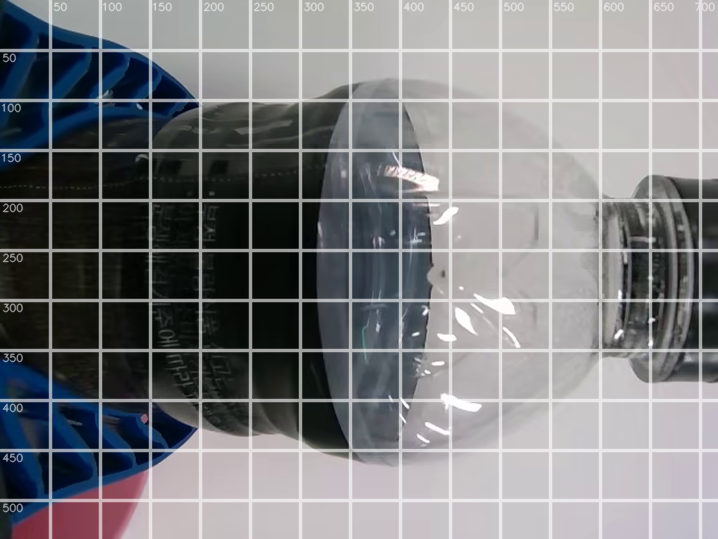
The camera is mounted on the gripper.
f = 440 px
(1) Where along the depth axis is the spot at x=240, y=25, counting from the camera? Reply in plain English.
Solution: Measured from the camera, the spot at x=240, y=25 is 18.3 cm away.
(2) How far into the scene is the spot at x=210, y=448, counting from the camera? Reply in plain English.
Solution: The camera's distance to the spot at x=210, y=448 comes out to 29.6 cm.
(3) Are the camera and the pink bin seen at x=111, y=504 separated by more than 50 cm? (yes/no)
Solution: No
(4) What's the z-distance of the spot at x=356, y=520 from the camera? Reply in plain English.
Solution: The spot at x=356, y=520 is at a depth of 29.0 cm.
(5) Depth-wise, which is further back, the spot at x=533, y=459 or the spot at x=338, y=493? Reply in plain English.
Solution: Comparing how far the spot at x=533, y=459 and the spot at x=338, y=493 are from the camera, the farther is the spot at x=338, y=493.
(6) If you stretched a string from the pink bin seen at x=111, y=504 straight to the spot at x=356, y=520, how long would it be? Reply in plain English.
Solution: The distance separating the pink bin seen at x=111, y=504 and the spot at x=356, y=520 is roughly 15.5 cm.
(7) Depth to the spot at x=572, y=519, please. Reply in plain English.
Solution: Looking through the camera, the spot at x=572, y=519 is about 24.8 cm away.
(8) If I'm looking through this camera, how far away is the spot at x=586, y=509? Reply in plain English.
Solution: The image puts the spot at x=586, y=509 at a depth of 24.3 cm.
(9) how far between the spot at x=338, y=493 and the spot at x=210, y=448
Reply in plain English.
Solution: Going straight from the spot at x=338, y=493 to the spot at x=210, y=448 covers 9.1 cm.
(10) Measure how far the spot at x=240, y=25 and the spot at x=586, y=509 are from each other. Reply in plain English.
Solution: Going straight from the spot at x=240, y=25 to the spot at x=586, y=509 covers 30.0 cm.
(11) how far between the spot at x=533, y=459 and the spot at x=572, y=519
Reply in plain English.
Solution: Straight-line distance, the spot at x=533, y=459 to the spot at x=572, y=519: 4.7 cm.
